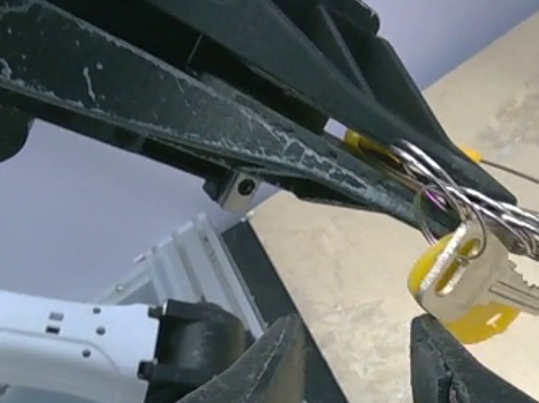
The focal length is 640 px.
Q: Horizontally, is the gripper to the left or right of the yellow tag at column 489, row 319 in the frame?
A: left
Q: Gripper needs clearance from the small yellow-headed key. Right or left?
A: left
